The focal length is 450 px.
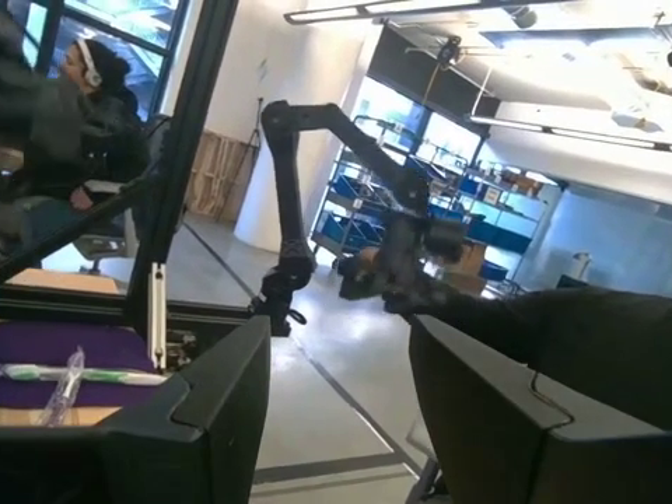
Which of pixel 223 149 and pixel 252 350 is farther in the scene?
pixel 223 149

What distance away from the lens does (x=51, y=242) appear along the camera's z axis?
56.9 cm

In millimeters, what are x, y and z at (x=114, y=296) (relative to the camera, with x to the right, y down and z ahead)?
(-345, 69, 682)

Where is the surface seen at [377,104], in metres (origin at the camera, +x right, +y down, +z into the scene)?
(0.435, -1.582, 4.910)

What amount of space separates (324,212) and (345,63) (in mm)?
1549

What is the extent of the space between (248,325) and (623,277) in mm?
5308

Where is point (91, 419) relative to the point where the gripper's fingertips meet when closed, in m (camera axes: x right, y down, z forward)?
(-0.257, 0.154, 0.343)

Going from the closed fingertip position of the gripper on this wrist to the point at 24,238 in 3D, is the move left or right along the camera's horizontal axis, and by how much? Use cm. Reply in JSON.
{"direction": "left", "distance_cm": 29.9}

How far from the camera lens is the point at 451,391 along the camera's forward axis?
3.35 inches

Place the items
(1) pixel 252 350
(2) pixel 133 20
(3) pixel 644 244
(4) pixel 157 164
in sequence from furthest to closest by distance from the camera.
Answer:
(3) pixel 644 244 → (2) pixel 133 20 → (4) pixel 157 164 → (1) pixel 252 350

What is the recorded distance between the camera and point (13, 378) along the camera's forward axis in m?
0.459

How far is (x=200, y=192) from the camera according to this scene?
4771mm

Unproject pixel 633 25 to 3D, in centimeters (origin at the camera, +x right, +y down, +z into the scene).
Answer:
(199.5, -152.1, 317.0)

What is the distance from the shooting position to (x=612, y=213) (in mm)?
4706

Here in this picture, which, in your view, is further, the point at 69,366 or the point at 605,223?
the point at 605,223

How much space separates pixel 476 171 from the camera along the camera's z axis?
16.374 ft

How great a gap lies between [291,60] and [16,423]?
15.146ft

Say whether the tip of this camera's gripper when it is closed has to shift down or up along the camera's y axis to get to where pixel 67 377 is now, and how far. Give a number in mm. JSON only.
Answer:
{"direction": "down", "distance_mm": 119}

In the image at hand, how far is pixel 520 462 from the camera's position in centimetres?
6.5

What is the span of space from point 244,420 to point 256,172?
473.9 cm

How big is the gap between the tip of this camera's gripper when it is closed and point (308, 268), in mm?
676

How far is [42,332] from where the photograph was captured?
56.1 cm

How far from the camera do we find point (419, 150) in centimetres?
499.1

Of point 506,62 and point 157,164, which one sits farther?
point 506,62

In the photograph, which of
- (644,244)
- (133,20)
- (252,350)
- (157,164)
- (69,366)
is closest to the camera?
(252,350)

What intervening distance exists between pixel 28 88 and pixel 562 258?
16.901ft

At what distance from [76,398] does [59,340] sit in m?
0.120
